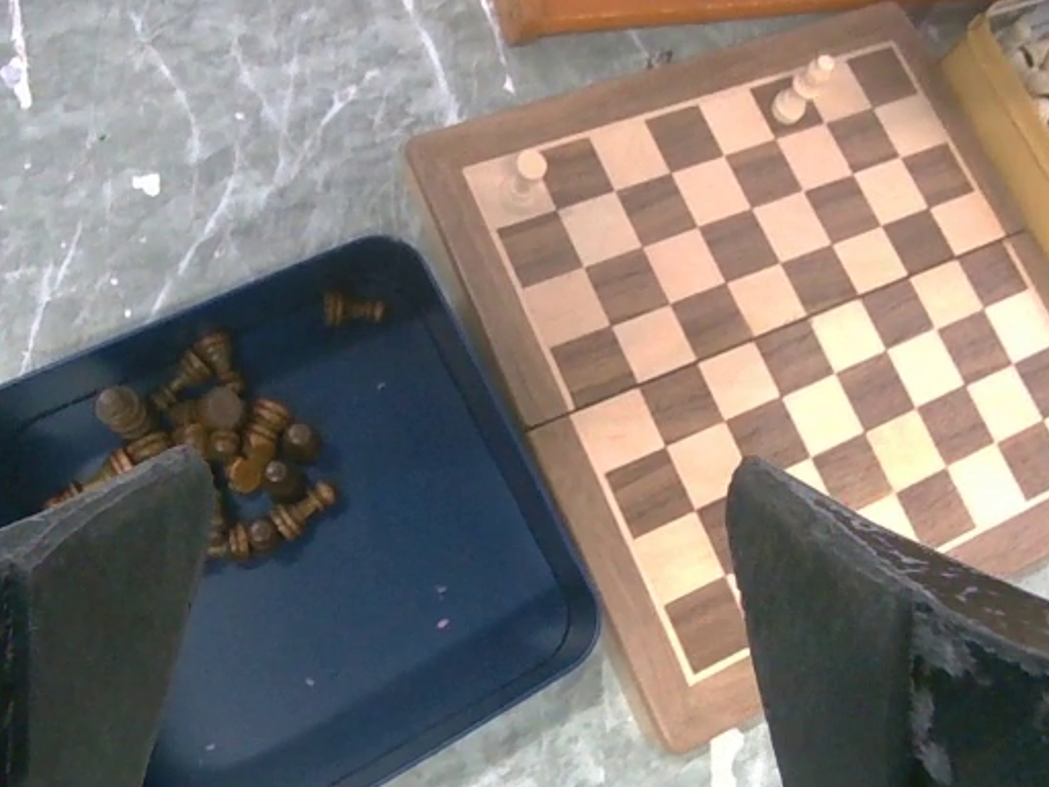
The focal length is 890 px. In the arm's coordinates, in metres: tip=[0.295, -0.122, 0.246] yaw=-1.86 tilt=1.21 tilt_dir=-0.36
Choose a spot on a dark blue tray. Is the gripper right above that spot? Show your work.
Dark blue tray: pixel (367, 644)
Where the gripper would land: (381, 576)
Gap right in the image ≈ -0.004 m
Gap up in the image ≈ -0.027 m
Image right, in the arm's axes = (cos(yaw), sin(yaw)) = (cos(-1.86), sin(-1.86)) = (-0.285, -0.958)
Image up, in the arm's axes = (-sin(yaw), cos(yaw)) = (0.958, -0.285)
Move = gap right × image right + gap up × image up = -0.004 × (-0.285, -0.958) + (-0.027) × (0.958, -0.285) = (-0.025, 0.012) m
New position = tip + move = (0.295, -0.122) + (-0.025, 0.012) = (0.270, -0.110) m
Distance to move = √((-0.025)² + 0.012²) = 0.028 m
Lined up (within 0.02 m)? 0.028 ≥ 0.02, so no
